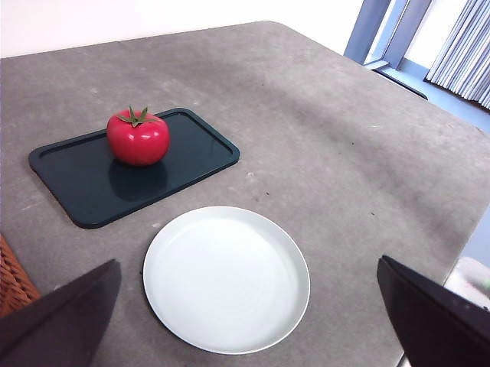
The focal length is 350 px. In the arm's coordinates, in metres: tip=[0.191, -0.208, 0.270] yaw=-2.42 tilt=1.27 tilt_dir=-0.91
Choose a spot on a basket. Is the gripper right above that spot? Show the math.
Basket: at (11, 279)
Spot straight below the gripper: below the image
Error right in the image ≈ -0.169 m
Error up in the image ≈ 0.098 m
Image right, in the arm's axes = (cos(yaw), sin(yaw)) = (cos(-2.42), sin(-2.42)) = (-0.751, -0.661)
Image up, in the arm's axes = (-sin(yaw), cos(yaw)) = (0.661, -0.751)
Move = error right · image right + error up · image up = -0.169 · (-0.751, -0.661) + 0.098 · (0.661, -0.751) = (0.192, 0.038) m
Goal = tip + move = (0.191, -0.208) + (0.192, 0.038) = (0.383, -0.170) m
Distance to move = √(0.192² + 0.038²) = 0.196 m
Lined up (within 0.02 m)? 0.196 ≥ 0.02, so no
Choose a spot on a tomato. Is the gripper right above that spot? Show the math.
Tomato: at (138, 138)
Spot straight below the gripper: below the image
Error right in the image ≈ -0.123 m
Error up in the image ≈ 0.324 m
Image right, in the arm's axes = (cos(yaw), sin(yaw)) = (cos(-2.42), sin(-2.42)) = (-0.751, -0.661)
Image up, in the arm's axes = (-sin(yaw), cos(yaw)) = (0.661, -0.751)
Move = error right · image right + error up · image up = -0.123 · (-0.751, -0.661) + 0.324 · (0.661, -0.751) = (0.307, -0.162) m
Goal = tip + move = (0.191, -0.208) + (0.307, -0.162) = (0.498, -0.370) m
Distance to move = √(0.307² + (-0.162)²) = 0.347 m
Lined up (within 0.02 m)? 0.347 ≥ 0.02, so no
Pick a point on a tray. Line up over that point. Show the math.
Tray: at (184, 164)
Spot straight below the gripper: below the image
Error right in the image ≈ -0.065 m
Error up in the image ≈ 0.357 m
Image right, in the arm's axes = (cos(yaw), sin(yaw)) = (cos(-2.42), sin(-2.42)) = (-0.751, -0.661)
Image up, in the arm's axes = (-sin(yaw), cos(yaw)) = (0.661, -0.751)
Move = error right · image right + error up · image up = -0.065 · (-0.751, -0.661) + 0.357 · (0.661, -0.751) = (0.285, -0.225) m
Goal = tip + move = (0.191, -0.208) + (0.285, -0.225) = (0.476, -0.433) m
Distance to move = √(0.285² + (-0.225)²) = 0.363 m
Lined up before the move (within 0.02 m)? 0.363 ≥ 0.02, so no
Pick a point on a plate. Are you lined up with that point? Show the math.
Plate: at (226, 279)
Spot straight below the gripper: below the image
Error right in the image ≈ 0.011 m
Error up in the image ≈ 0.169 m
Image right, in the arm's axes = (cos(yaw), sin(yaw)) = (cos(-2.42), sin(-2.42)) = (-0.751, -0.661)
Image up, in the arm's axes = (-sin(yaw), cos(yaw)) = (0.661, -0.751)
Move = error right · image right + error up · image up = 0.011 · (-0.751, -0.661) + 0.169 · (0.661, -0.751) = (0.103, -0.134) m
Goal = tip + move = (0.191, -0.208) + (0.103, -0.134) = (0.294, -0.342) m
Distance to move = √(0.103² + (-0.134)²) = 0.169 m
Lined up (within 0.02 m)? 0.169 ≥ 0.02, so no
